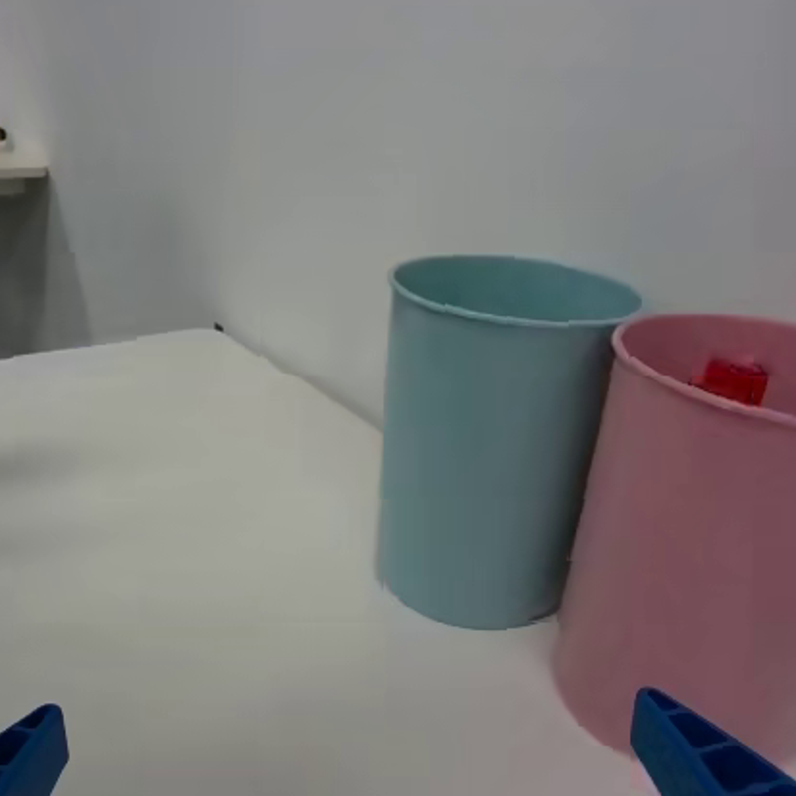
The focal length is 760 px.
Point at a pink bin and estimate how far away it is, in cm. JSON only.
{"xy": [694, 548], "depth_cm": 36.3}
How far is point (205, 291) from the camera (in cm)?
107.7
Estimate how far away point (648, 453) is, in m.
0.367
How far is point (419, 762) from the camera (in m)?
0.425
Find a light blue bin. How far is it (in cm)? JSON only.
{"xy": [492, 398], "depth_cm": 43.8}
